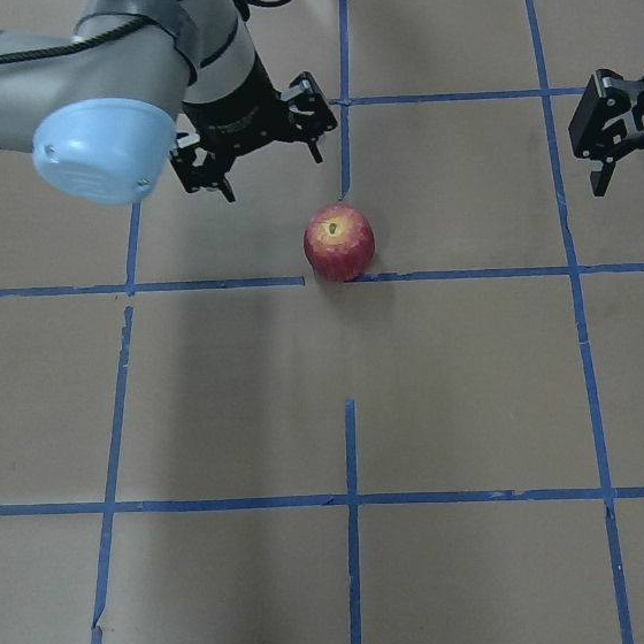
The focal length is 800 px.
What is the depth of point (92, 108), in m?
0.462
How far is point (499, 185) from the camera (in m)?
0.922
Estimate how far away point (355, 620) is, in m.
0.740
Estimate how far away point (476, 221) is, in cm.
90.4
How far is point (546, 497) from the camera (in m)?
0.774
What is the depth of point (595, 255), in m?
0.875
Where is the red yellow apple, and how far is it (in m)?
(338, 238), 0.830 m
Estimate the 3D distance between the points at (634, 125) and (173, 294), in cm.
52.4
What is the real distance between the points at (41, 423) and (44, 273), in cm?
17.7
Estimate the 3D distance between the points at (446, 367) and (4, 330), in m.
0.482
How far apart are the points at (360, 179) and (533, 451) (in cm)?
36.2
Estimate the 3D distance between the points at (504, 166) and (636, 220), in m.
0.159
